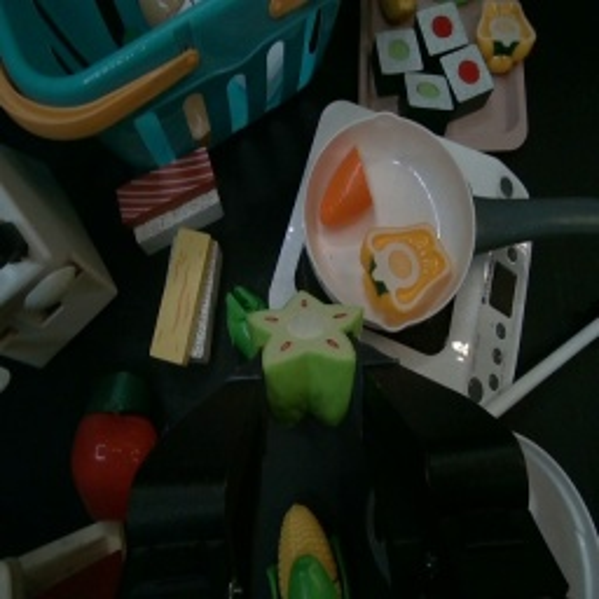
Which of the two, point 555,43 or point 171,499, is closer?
point 171,499

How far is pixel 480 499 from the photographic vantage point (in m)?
0.07

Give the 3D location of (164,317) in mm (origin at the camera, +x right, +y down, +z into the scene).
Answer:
(-103, 8, 278)

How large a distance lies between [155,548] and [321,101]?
33.5 centimetres

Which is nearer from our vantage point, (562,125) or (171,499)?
(171,499)

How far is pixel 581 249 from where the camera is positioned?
1.025ft

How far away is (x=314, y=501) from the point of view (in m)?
0.27

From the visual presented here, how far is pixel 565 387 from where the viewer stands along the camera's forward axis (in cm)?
28.8

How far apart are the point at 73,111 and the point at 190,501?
0.21 meters

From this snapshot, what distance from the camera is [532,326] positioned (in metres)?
0.30

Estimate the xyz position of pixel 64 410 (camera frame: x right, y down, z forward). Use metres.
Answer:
(-0.188, 0.065, 0.289)

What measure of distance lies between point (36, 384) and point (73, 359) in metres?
0.03

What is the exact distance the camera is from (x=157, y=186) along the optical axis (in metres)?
0.30

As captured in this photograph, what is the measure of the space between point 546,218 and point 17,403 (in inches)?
16.27

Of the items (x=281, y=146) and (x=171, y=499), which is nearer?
(x=171, y=499)

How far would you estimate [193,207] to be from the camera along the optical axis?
30.2 cm

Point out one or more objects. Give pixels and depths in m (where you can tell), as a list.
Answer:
- red tomato (118,459): 0.240 m
- white pan (434,178)
- yellow stick (188,295): 0.280 m

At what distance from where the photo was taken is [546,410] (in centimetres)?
28.4
